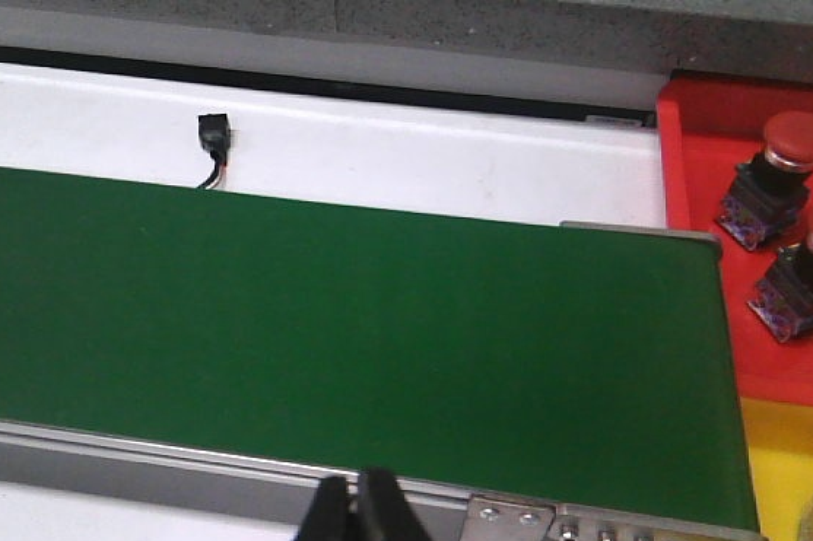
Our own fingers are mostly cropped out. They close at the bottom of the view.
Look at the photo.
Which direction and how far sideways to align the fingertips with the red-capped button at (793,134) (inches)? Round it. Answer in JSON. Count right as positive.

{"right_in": 9}

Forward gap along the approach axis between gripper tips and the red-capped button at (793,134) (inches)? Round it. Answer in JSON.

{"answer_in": 12}

